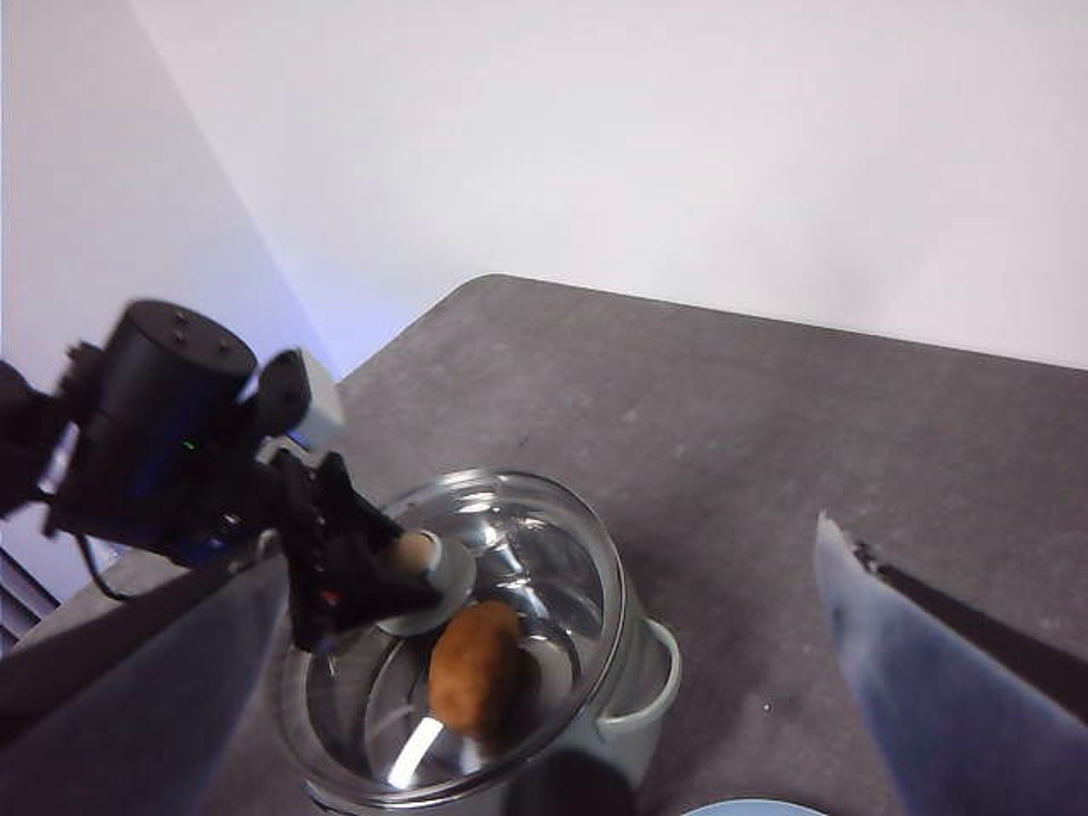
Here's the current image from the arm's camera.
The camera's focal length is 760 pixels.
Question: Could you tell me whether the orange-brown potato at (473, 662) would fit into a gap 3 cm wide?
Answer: no

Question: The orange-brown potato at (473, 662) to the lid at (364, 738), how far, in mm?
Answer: ~109 mm

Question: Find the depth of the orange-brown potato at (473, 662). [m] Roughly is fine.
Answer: ~0.50 m

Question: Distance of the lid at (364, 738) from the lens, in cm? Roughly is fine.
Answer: ~54 cm

